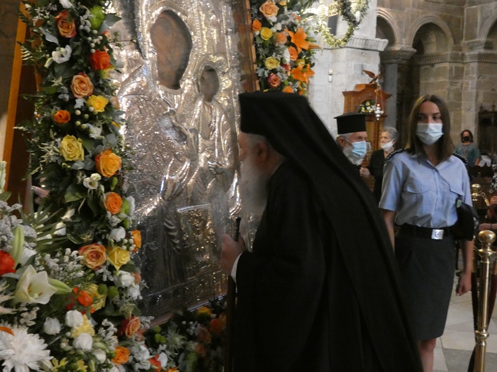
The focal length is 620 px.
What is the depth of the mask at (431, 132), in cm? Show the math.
Edges: (416, 134), (443, 134)
Real size ≈ 12.7 cm
Size in the image = 443 − 416 = 27 px
Distance = focal length × real size ÷ size in the image = 620 × 12.7 ÷ 27 = 291.6 cm
